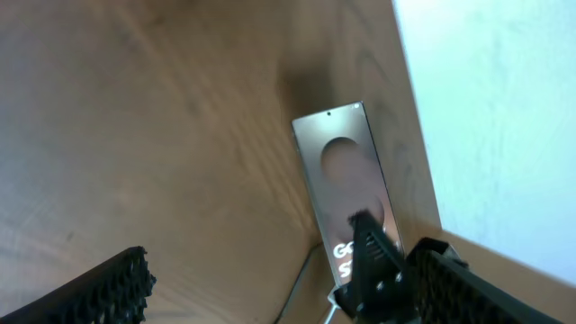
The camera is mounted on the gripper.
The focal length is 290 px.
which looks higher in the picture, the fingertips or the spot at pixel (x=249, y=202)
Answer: the spot at pixel (x=249, y=202)
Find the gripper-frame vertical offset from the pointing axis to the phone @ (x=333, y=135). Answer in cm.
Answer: down: 2.5
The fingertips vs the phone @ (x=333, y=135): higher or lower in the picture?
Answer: lower
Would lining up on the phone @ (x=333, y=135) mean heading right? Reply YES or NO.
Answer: YES
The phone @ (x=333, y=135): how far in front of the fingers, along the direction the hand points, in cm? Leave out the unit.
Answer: 18.3
